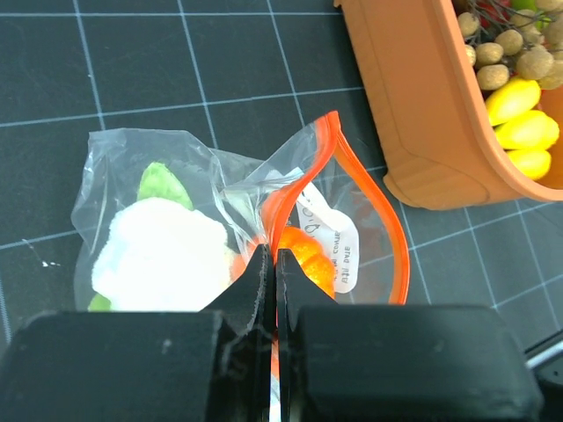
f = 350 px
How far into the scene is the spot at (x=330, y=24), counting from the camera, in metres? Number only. 0.447
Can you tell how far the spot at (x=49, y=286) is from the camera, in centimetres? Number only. 29.4
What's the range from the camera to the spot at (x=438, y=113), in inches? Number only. 12.3
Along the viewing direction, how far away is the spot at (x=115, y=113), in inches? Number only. 13.3
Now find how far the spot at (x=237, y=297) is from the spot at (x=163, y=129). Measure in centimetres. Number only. 30.2
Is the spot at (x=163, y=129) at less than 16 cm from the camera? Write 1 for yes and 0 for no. 0
